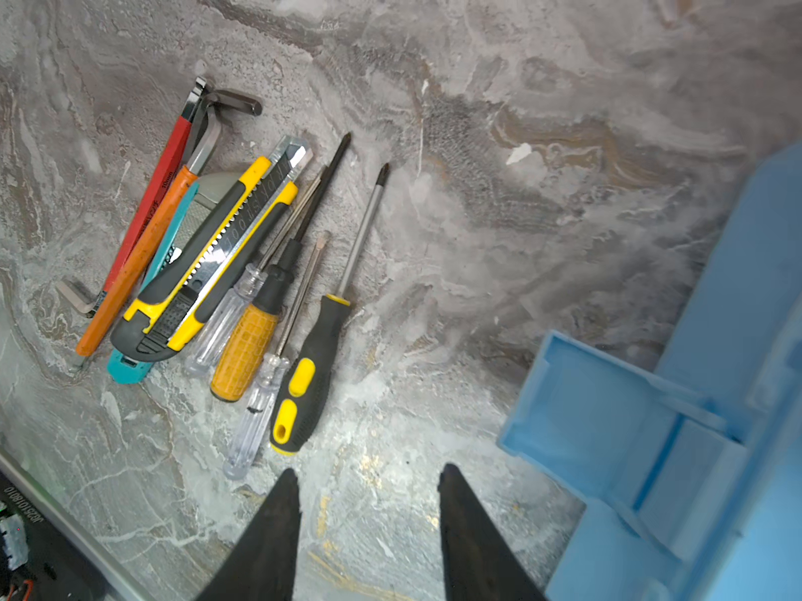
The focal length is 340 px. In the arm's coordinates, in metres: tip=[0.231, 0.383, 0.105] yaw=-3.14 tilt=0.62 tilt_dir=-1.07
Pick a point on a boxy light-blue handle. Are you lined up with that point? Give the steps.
Boxy light-blue handle: at (603, 410)
Going straight down, the gripper lands at: (414, 405)
Gap right in the picture ≈ 0.076 m
Gap up in the picture ≈ 0.012 m
Picture right, in the arm's axes = (cos(yaw), sin(yaw)) = (cos(-3.14), sin(-3.14)) = (-1.000, -0.002)
Picture up, in the arm's axes = (-sin(yaw), cos(yaw)) = (0.002, -1.000)
Move = gap right × picture right + gap up × picture up = 0.076 × (-1.000, -0.002) + 0.012 × (0.002, -1.000) = (-0.076, -0.012) m
Target = tip + move = (0.231, 0.383) + (-0.076, -0.012) = (0.155, 0.371) m
Distance to move = √((-0.076)² + (-0.012)²) = 0.077 m
Lined up (within 0.02 m)? 0.077 ≥ 0.02, so no
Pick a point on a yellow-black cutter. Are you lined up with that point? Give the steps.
Yellow-black cutter: at (218, 250)
Going straight down, the gripper lands at: (414, 405)
Gap right in the picture ≈ -0.112 m
Gap up in the picture ≈ 0.082 m
Picture right, in the arm's axes = (cos(yaw), sin(yaw)) = (cos(-3.14), sin(-3.14)) = (-1.000, -0.002)
Picture up, in the arm's axes = (-sin(yaw), cos(yaw)) = (0.002, -1.000)
Move = gap right × picture right + gap up × picture up = -0.112 × (-1.000, -0.002) + 0.082 × (0.002, -1.000) = (0.112, -0.082) m
Target = tip + move = (0.231, 0.383) + (0.112, -0.082) = (0.343, 0.301) m
Distance to move = √(0.112² + (-0.082)²) = 0.139 m
Lined up (within 0.02 m)? 0.139 ≥ 0.02, so no
